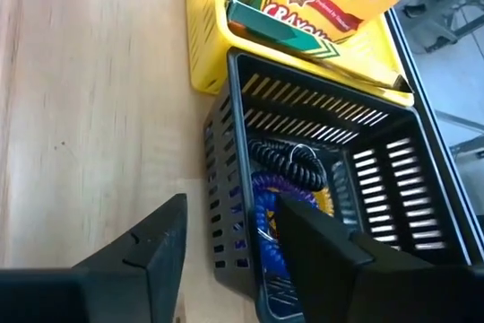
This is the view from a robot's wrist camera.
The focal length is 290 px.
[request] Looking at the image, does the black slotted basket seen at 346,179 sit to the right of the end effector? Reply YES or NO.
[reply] YES
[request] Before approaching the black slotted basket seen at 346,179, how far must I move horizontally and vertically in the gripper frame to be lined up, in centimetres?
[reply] right: 9.4 / down: 3.8
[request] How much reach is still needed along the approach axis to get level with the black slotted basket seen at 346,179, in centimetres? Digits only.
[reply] 11.1
